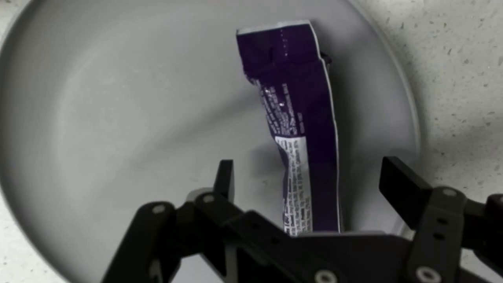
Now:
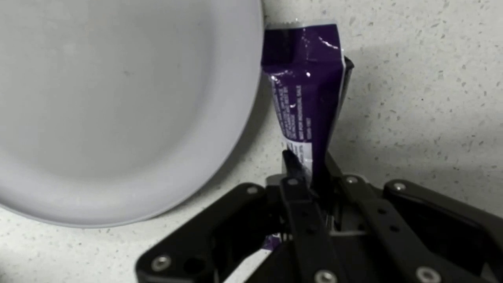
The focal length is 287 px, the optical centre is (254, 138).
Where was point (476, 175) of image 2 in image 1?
out of view
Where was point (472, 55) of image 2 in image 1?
out of view
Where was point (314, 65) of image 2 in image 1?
moved
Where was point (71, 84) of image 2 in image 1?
hidden
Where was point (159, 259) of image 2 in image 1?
on the gripper
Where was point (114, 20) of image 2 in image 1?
[243, 136]
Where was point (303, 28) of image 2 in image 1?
moved
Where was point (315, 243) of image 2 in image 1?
on the gripper
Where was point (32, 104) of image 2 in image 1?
hidden
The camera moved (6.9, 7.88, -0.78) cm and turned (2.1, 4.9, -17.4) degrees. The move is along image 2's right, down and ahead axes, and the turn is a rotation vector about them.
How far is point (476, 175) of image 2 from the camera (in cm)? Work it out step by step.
Same point in image 1: out of view, so can't triangulate
Depth by eye ≈ 20.1 cm
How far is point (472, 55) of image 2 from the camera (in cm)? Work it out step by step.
Same point in image 1: out of view, so can't triangulate
Depth by eye ≈ 18.3 cm
